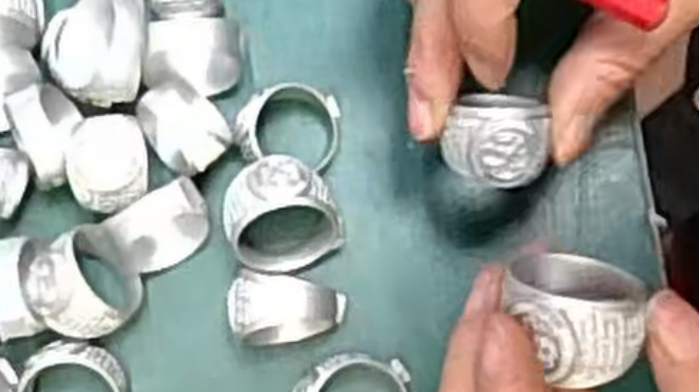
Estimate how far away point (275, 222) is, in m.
0.266
